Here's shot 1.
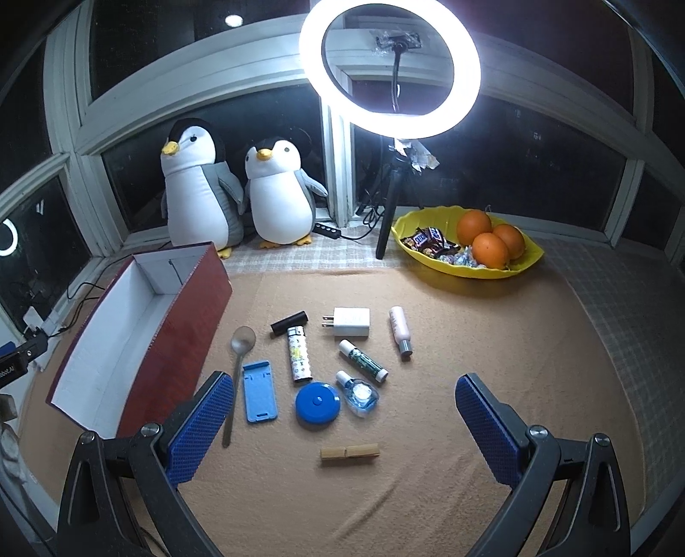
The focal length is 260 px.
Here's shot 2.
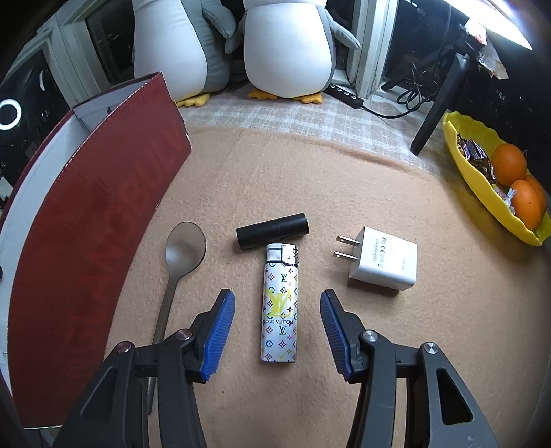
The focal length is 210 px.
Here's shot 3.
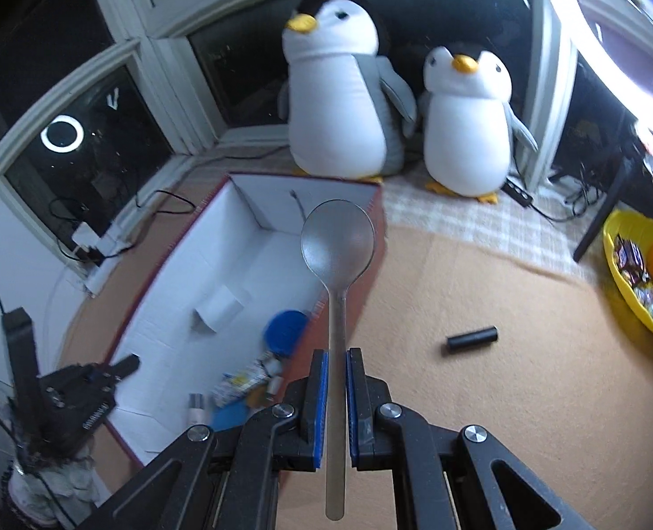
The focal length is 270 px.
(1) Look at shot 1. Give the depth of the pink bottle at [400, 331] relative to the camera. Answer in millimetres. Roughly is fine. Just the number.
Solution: 335
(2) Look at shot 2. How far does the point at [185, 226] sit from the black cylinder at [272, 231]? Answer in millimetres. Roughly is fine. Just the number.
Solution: 69
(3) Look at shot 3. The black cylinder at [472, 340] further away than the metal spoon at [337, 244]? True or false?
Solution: True.
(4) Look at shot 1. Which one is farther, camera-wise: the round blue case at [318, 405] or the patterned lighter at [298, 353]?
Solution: patterned lighter
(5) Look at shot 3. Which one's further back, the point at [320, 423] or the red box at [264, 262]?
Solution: red box at [264, 262]
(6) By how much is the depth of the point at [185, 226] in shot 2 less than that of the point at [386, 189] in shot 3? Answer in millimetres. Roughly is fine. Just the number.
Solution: 230
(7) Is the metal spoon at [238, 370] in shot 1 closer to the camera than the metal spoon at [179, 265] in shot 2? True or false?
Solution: False.
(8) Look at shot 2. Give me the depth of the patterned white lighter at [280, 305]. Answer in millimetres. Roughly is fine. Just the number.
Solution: 134
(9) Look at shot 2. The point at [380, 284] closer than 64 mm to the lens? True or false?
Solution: False.
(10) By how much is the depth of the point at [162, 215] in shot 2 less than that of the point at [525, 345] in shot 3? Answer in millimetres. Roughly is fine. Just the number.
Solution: 40
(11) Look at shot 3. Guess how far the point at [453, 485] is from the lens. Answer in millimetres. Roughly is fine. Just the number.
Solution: 52
